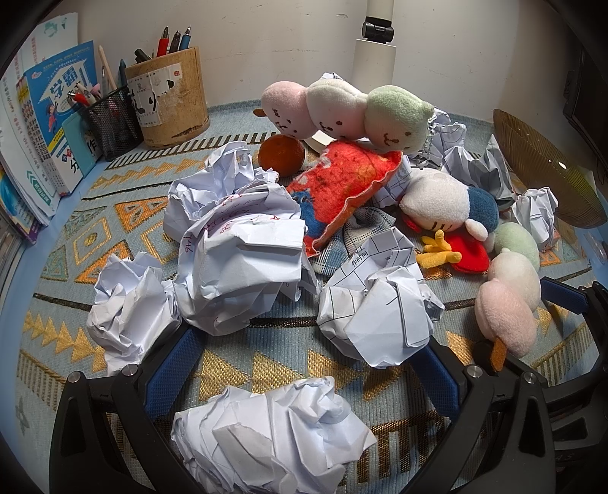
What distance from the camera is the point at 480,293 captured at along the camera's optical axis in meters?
0.130

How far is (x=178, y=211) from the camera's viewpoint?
0.151 meters

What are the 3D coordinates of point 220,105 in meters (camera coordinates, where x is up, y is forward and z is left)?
(0.291, 0.375, 0.159)

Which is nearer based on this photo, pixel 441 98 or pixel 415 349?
pixel 415 349

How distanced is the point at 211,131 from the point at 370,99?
0.988ft

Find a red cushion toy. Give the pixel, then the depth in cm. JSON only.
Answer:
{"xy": [342, 182], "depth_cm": 16.1}

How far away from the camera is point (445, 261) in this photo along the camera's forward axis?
17.0cm

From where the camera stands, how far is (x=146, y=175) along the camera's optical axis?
0.269 metres

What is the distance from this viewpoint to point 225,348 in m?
0.141

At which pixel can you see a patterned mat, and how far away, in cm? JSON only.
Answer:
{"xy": [289, 342], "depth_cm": 14.4}

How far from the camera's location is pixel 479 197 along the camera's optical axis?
16.3 centimetres

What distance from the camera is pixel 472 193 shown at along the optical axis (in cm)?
16.7

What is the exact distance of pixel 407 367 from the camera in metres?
0.130

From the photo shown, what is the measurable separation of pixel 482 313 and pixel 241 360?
168 mm

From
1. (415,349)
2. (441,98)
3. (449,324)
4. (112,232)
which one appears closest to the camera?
(415,349)

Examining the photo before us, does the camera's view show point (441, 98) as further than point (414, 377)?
Yes

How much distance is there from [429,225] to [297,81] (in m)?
0.360

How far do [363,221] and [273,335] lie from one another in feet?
0.369

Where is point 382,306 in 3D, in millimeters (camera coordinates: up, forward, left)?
(-26, 109, -40)
